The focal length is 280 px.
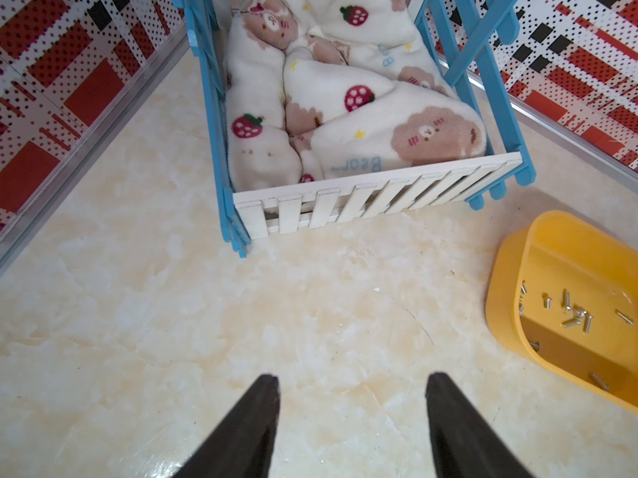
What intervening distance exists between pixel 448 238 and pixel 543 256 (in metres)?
0.135

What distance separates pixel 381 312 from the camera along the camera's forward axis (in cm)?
31.2

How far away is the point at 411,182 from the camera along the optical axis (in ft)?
0.821

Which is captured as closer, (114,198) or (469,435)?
(469,435)

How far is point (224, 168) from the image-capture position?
0.786ft

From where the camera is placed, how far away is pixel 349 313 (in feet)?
1.011

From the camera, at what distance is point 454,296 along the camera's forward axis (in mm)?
324

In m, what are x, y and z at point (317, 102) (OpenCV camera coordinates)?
(0.000, -0.136, 0.297)

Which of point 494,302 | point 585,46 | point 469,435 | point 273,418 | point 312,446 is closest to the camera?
point 469,435

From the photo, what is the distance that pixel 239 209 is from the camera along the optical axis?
21.9cm

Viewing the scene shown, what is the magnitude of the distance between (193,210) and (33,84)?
17.7 cm

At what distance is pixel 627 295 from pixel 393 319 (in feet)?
1.112

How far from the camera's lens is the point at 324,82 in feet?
0.957

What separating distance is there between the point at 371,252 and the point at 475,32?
0.837 feet

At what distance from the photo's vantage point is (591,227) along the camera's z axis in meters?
0.287

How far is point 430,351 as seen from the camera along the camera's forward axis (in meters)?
0.308

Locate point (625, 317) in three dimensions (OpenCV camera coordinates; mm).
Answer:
(413, 100, 334)

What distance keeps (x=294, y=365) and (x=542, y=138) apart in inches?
18.07

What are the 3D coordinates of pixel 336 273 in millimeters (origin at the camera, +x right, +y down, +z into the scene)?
(22, 36, 316)

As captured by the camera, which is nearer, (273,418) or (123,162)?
(273,418)

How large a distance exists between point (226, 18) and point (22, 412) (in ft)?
1.355

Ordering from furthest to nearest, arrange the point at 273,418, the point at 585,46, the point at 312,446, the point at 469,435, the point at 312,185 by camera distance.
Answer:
the point at 585,46
the point at 312,446
the point at 312,185
the point at 273,418
the point at 469,435

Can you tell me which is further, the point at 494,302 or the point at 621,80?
the point at 621,80
